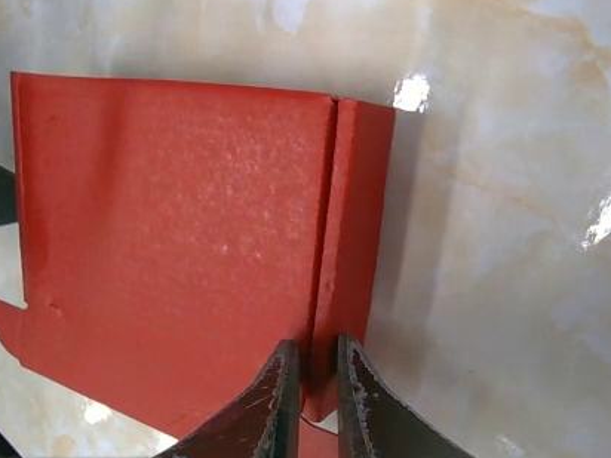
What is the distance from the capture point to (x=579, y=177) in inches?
4.94

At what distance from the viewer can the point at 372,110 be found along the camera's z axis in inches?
5.48

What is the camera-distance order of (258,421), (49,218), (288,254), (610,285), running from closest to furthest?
(258,421), (610,285), (288,254), (49,218)

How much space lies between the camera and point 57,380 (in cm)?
20.6

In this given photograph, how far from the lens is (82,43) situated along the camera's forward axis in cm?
23.6

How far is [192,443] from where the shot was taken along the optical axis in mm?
82

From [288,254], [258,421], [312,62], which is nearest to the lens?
[258,421]

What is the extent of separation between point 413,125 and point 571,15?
43mm

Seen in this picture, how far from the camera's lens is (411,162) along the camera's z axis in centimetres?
15.1

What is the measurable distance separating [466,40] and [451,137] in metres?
0.023

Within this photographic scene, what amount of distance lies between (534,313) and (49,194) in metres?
0.154

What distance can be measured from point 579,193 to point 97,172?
13.6cm

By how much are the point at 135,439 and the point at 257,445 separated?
178 millimetres

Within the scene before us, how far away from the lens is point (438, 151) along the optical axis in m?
0.146

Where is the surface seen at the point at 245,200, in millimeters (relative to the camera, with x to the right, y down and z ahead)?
(-15, -7, 151)

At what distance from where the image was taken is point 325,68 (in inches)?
6.52

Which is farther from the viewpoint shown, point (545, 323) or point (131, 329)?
point (131, 329)

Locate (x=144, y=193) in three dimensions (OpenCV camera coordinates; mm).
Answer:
(-46, -10, 171)

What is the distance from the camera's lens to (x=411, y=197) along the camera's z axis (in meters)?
0.152

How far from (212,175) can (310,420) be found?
6.9cm

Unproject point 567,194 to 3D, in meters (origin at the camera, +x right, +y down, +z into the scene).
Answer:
(0.058, -0.008, 0.127)

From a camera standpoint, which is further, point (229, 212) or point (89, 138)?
point (89, 138)
